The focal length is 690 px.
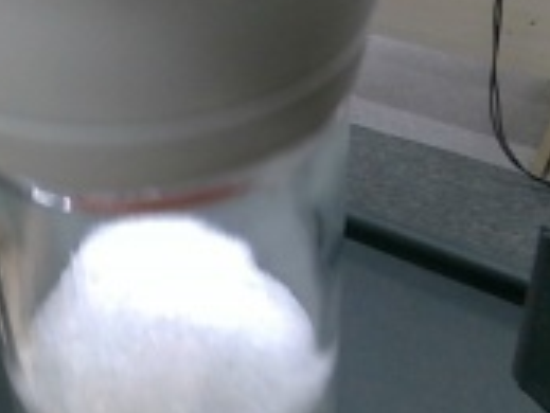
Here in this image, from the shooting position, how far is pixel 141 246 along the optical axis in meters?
0.094

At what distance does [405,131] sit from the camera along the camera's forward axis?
1.798 m

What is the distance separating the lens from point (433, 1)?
1.585 meters

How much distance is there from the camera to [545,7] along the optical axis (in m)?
1.502

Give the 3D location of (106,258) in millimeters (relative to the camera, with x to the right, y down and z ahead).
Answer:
(-23, 7, 94)

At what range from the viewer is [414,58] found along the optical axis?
1744mm

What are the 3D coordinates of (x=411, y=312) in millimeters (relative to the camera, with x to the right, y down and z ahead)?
(37, 30, 207)

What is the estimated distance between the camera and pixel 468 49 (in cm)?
163.3

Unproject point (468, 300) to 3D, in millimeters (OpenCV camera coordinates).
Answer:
(53, 27, 212)

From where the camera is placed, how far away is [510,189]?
1673 millimetres

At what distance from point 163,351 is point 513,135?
1.730 metres

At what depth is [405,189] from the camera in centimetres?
165.3

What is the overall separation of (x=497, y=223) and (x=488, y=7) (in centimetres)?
45.1

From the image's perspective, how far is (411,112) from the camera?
1.844 metres
